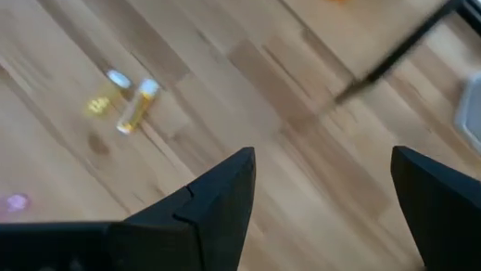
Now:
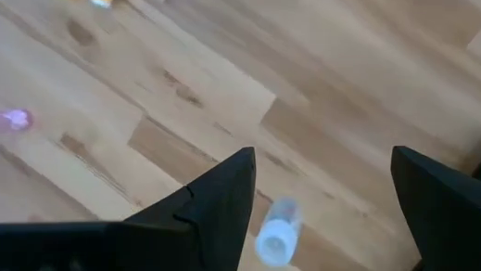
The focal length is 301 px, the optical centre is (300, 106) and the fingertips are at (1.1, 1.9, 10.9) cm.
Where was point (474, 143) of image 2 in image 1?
out of view
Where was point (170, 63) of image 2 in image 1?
[164, 184]
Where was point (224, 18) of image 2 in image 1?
[214, 159]
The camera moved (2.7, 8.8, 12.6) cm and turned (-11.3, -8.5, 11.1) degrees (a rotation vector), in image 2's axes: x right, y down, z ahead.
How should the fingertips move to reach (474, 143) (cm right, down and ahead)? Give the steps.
Same point in image 1: out of view, so can't triangulate
Estimated depth ≈ 27.3 cm
Right of the camera = (x − centre x) × depth ÷ focal length = (474 − 300) × 27.3 ÷ 301 = 15.8 cm
Down from the camera = (y − centre y) × depth ÷ focal length = (143 − 106) × 27.3 ÷ 301 = 3.4 cm
From the fingertips = (right, down, depth) − fingertips = (15.8, 3.4, 27.3) − (1.1, 1.9, 10.9) = (14.7, 1.5, 16.4) cm
Would closing now pinch that exact spot? no
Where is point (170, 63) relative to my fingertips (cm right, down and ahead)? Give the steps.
Same point in image 1: (164, 184)
Lens distortion: small
With the camera's turn undone = (164, 184) rotated by (11.3, 8.5, -11.1) degrees = (229, 139)
Shift in y = 139 − 63 = 76 px
Pixels from centre = 139 − 106 = 33 px
Depth = (focal length × move down − pixels from centre × move ahead) ÷ shift = (301 × 8.8 − 33 × 12.6) ÷ 76 = (2648.8 − 415.8) ÷ 76 = 2233 ÷ 76 = 29.4 cm
Right of the camera = (x − centre x) × depth ÷ focal length = (170 − 300) × 29.4 ÷ 301 = -12.7 cm
Down from the camera = (y − centre y) × depth ÷ focal length = (63 − 106) × 29.4 ÷ 301 = -4.2 cm
From the fingertips = (right, down, depth) − fingertips = (-12.7, -4.2, 29.4) − (1.1, 1.9, 10.9) = (-13.8, -6.1, 18.5) cm
Would closing now pinch that exact spot? no
